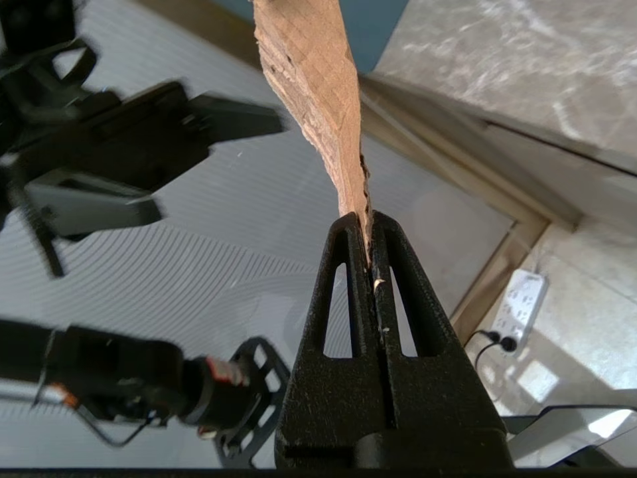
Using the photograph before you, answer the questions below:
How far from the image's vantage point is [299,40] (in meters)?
0.134

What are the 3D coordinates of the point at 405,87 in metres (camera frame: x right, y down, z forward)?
(0.096, -0.167, 0.476)

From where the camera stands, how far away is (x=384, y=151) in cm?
82.9

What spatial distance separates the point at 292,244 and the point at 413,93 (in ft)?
1.407

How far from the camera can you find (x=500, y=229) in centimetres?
112.3

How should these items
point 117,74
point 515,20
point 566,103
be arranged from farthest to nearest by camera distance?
1. point 117,74
2. point 515,20
3. point 566,103

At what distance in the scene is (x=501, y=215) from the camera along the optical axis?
1094 millimetres

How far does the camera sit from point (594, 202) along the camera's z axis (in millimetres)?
821

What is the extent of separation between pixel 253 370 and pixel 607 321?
894 millimetres

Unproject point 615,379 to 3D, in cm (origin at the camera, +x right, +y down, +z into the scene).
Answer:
(67.8, 32.1, 96.8)

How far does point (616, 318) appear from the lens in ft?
3.277

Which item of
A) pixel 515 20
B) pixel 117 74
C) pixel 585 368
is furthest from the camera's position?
pixel 585 368

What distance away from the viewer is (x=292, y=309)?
0.928 m

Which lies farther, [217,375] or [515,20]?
[217,375]

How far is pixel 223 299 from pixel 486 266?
718 mm

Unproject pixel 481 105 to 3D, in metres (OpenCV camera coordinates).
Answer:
(0.139, -0.114, 0.366)

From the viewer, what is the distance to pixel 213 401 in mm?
498

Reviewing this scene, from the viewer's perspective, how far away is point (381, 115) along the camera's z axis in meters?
0.734

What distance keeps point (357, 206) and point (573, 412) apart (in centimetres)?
88.9

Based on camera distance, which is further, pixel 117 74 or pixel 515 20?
pixel 117 74

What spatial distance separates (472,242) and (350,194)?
1.037m

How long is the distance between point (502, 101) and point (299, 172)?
0.459 m

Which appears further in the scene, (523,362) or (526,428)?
(523,362)
